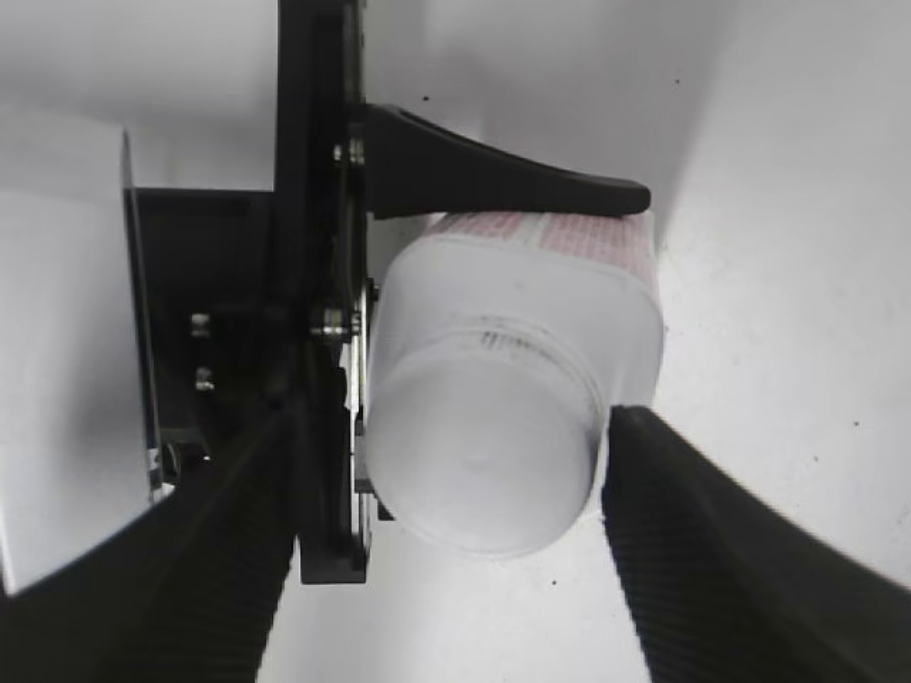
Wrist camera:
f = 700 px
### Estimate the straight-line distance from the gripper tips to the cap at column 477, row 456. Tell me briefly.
Distance is 0.4 in.

